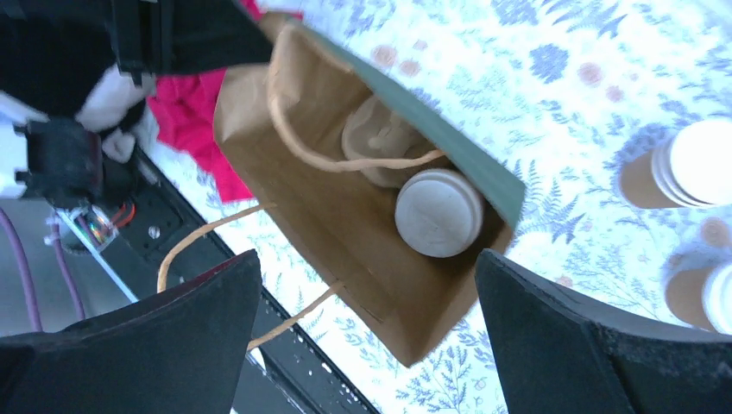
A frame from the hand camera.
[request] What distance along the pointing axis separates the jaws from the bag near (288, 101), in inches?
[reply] Roughly 7.2 inches ahead of the tips.
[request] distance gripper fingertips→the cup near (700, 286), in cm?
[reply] About 44.4 centimeters straight-line.
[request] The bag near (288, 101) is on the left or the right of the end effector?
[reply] Left.
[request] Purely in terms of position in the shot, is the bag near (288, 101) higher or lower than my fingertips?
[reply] The bag near (288, 101) is higher in the shot.
